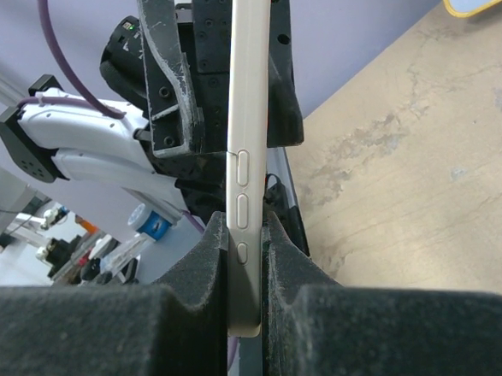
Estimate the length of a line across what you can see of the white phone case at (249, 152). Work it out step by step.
Real size: about 1.2 cm
Opposite edges: (227, 151), (265, 153)
Size in the image = sqrt((265 - 227)^2 + (153 - 151)^2) = 38 px
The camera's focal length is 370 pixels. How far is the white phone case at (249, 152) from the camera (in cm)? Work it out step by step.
Depth = focal length * real size / size in the image = 370 * 1.2 / 38 = 11.7 cm
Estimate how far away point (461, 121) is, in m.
0.393
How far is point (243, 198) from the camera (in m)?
0.118
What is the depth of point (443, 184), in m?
0.360
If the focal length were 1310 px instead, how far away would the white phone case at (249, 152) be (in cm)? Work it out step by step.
Depth = focal length * real size / size in the image = 1310 * 1.2 / 38 = 41.4 cm
